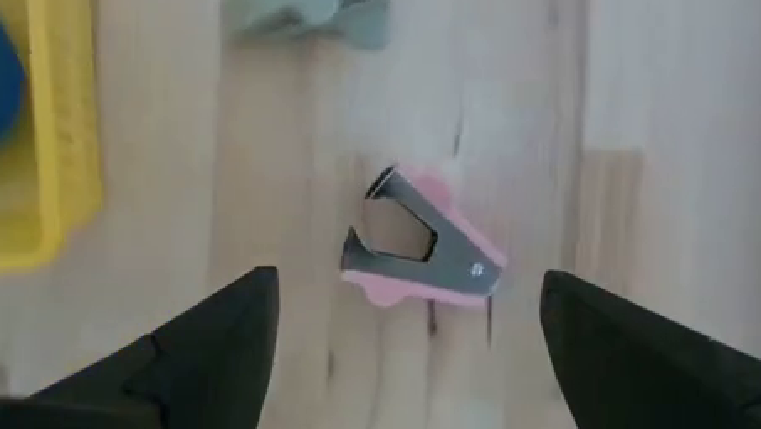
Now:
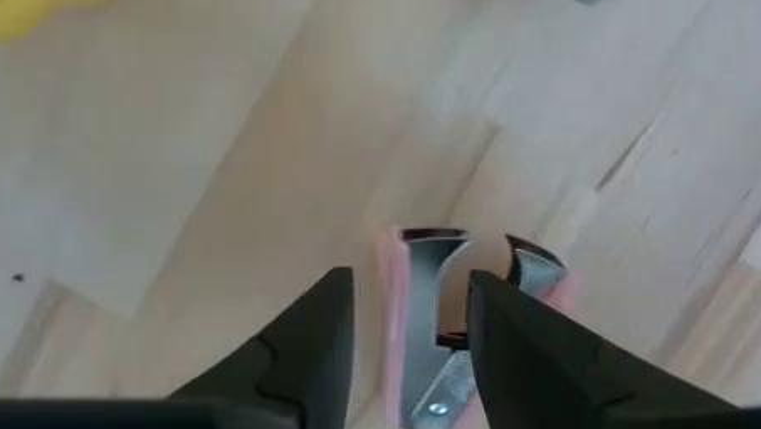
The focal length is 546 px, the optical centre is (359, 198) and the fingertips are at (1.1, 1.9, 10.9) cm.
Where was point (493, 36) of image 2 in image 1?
[330, 103]
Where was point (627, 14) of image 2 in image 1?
[410, 42]
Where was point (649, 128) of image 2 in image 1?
[465, 99]
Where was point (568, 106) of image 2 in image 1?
[403, 115]
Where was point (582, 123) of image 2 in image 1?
[418, 120]
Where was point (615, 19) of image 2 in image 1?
[404, 49]
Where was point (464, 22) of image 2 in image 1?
[308, 105]
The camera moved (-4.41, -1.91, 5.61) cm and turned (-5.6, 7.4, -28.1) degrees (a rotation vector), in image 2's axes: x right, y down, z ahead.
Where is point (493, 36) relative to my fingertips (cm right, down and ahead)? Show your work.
Same point in image 1: (330, 103)
Lens distortion: small
With the camera's turn undone = (330, 103) rotated by (5.6, -7.4, 28.1) degrees = (323, 28)
Shift in x = 323 − 493 = -170 px
Pixels from centre = 323 − 359 = -36 px
Depth = (focal length × move right − pixels from centre × move ahead) ÷ shift = (546 × (-4.41) − (-36) × 5.61) ÷ (-170) = (-2407.86 − (-201.96)) ÷ (-170) = -2205.9 ÷ (-170) = 13.0 cm
Right of the camera = (x − centre x) × depth ÷ focal length = (493 − 359) × 13.0 ÷ 546 = 3.2 cm
Down from the camera = (y − centre y) × depth ÷ focal length = (36 − 198) × 13.0 ÷ 546 = -3.9 cm
From the fingertips = (right, down, depth) − fingertips = (3.2, -3.9, 13.0) − (1.1, 1.9, 10.9) = (2.1, -5.8, 2.1) cm
If I closed now, would that point be between the fingertips? no
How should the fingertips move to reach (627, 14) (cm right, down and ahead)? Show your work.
Same point in image 1: (410, 42)
Lens distortion: small
With the camera's turn undone = (410, 42) rotated by (5.6, -7.4, 28.1) degrees = (424, 14)
Shift in x = 424 − 627 = -203 px
Pixels from centre = 424 − 359 = 65 px
Depth = (focal length × move right − pixels from centre × move ahead) ÷ shift = (546 × (-4.41) − 65 × 5.61) ÷ (-203) = (-2407.86 − 364.65) ÷ (-203) = -2772.51 ÷ (-203) = 13.7 cm
Right of the camera = (x − centre x) × depth ÷ focal length = (627 − 359) × 13.7 ÷ 546 = 6.7 cm
Down from the camera = (y − centre y) × depth ÷ focal length = (14 − 198) × 13.7 ÷ 546 = -4.6 cm
From the fingertips = (right, down, depth) − fingertips = (6.7, -4.6, 13.7) − (1.1, 1.9, 10.9) = (5.6, -6.5, 2.8) cm
If I closed now, would that point be between the fingertips? no
